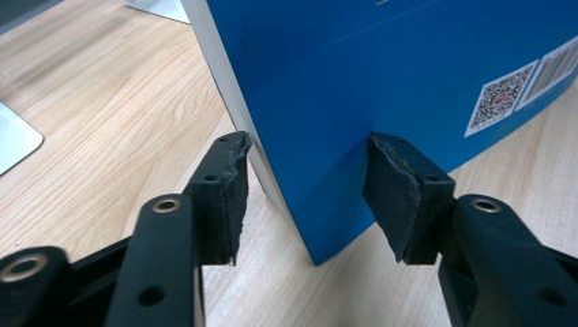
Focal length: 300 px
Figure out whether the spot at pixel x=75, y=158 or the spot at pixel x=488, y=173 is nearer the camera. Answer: The spot at pixel x=488, y=173.
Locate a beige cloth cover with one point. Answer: I'd need a view that shows the beige cloth cover, and this one doesn't.
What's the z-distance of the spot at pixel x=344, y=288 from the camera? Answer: Around 120 mm.
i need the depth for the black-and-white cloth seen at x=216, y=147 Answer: This image doesn't seem to have a black-and-white cloth in it.
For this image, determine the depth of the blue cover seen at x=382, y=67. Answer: Around 84 mm.
